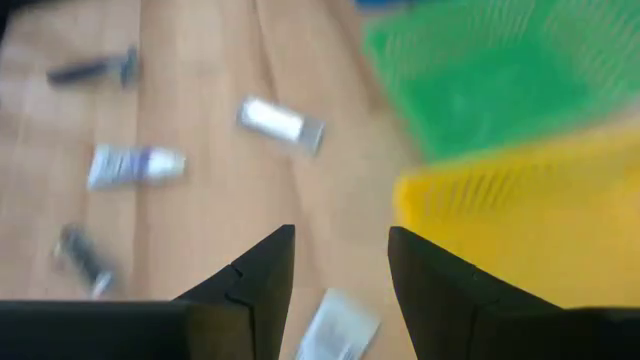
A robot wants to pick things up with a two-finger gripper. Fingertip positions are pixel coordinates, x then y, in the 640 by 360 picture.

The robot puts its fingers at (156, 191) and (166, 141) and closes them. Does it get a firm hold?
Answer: Yes

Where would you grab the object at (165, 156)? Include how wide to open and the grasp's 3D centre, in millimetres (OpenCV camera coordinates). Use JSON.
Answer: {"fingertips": [[133, 190], [148, 145]], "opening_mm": 44, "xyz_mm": [-152, -12, 278]}

